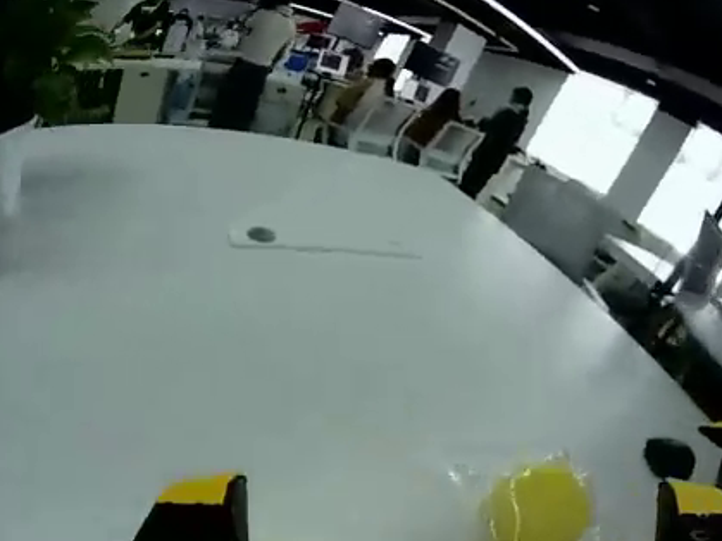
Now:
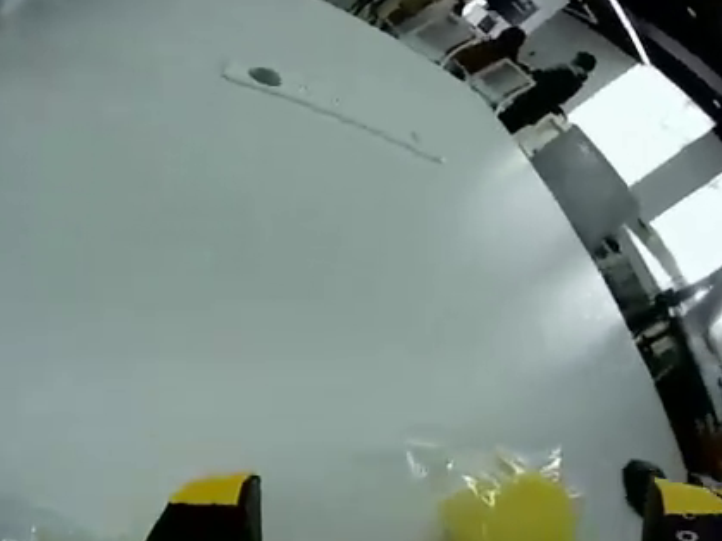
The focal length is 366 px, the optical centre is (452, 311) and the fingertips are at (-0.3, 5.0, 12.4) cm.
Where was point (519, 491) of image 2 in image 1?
[532, 481]
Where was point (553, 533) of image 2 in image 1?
[571, 505]
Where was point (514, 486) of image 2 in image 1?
[526, 478]
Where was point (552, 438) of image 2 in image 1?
[568, 438]
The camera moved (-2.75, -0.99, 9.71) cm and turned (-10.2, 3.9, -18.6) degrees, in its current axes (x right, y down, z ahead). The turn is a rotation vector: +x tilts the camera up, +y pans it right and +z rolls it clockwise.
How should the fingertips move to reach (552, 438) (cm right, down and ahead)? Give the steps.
In image 1: (568, 438)
Lens distortion: small
Without the rotation = (568, 438) rotated by (10.2, -3.9, 18.6) degrees = (503, 392)
Shift in x = 503 - 552 = -49 px
Pixels from centre = 503 - 452 = 51 px
Depth = (focal length * move right - pixels from centre * move ahead) / shift = (366 * (-2.75) - 51 * 9.71) / (-49) = (-1006.5 - 495.21) / (-49) = -1501.71 / (-49) = 30.6 cm
Right of the camera ≈ 8.9 cm
Down from the camera ≈ 11.4 cm
Offset = (right, down, depth) - fingertips = (8.9, 11.4, 30.6) - (-0.3, 5.0, 12.4) = (9.2, 6.4, 18.2) cm
If I closed now, would that point be between the fingertips? no
